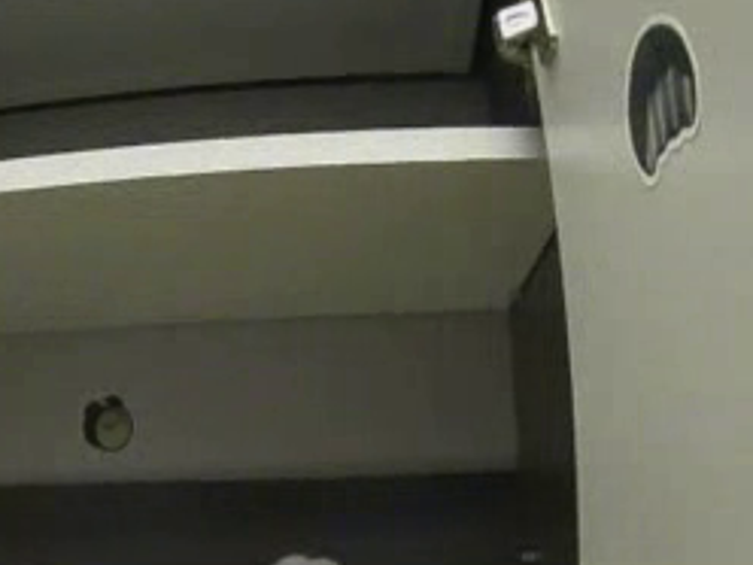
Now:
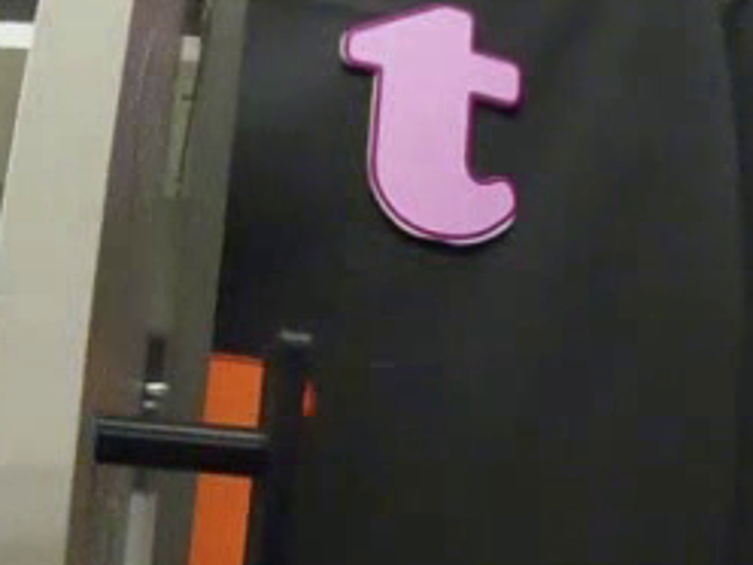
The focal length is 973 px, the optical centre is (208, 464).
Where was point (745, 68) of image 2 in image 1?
out of view
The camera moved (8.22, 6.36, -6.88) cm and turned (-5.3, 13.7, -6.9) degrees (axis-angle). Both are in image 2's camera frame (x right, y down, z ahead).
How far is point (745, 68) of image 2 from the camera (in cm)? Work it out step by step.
Match in image 1: out of view, so can't triangulate
Depth by eye: about 90.7 cm
